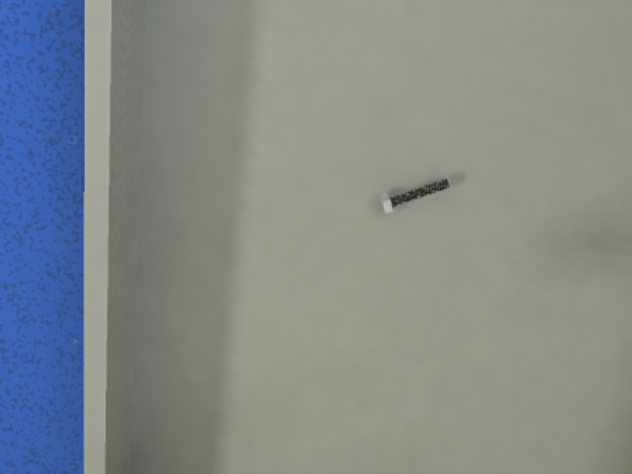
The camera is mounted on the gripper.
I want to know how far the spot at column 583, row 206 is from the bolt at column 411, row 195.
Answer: 5.7 centimeters
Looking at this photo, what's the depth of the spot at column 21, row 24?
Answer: 21.8 centimeters
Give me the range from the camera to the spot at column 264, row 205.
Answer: 23.3 centimeters
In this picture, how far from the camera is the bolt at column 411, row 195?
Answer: 22.5 centimeters
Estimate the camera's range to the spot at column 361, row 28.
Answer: 21.2 centimeters
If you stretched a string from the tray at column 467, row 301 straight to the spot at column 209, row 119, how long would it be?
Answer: 10.6 centimeters
